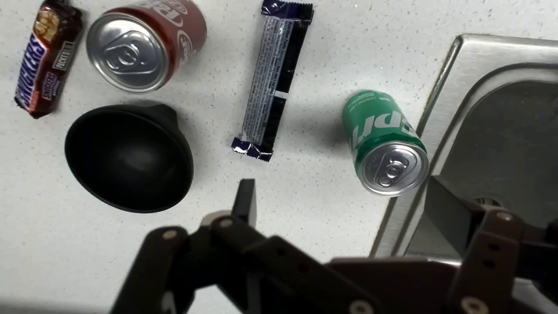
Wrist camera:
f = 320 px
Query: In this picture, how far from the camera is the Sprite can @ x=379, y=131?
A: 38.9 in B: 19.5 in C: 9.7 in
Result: C: 9.7 in
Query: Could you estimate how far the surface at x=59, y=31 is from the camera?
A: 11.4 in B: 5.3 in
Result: A: 11.4 in
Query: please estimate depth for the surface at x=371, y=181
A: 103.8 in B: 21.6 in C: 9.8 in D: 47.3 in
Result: C: 9.8 in
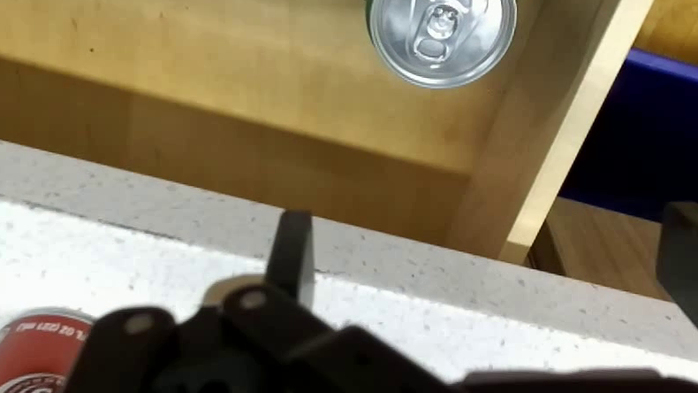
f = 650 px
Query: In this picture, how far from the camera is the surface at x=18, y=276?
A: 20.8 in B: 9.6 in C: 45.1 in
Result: B: 9.6 in
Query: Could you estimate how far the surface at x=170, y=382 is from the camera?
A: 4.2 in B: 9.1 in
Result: A: 4.2 in
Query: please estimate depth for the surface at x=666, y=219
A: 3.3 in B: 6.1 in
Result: B: 6.1 in
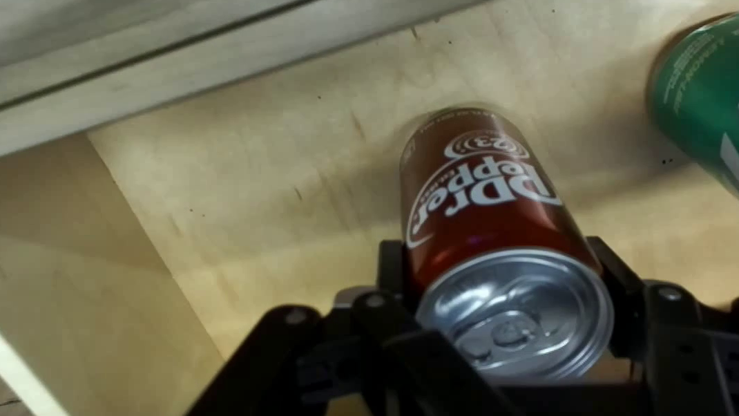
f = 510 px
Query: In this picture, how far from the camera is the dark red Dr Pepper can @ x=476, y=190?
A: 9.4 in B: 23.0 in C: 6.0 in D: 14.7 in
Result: C: 6.0 in
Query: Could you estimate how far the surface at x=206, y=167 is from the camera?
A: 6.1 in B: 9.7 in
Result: B: 9.7 in
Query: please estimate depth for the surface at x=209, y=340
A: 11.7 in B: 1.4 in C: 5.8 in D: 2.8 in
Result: A: 11.7 in
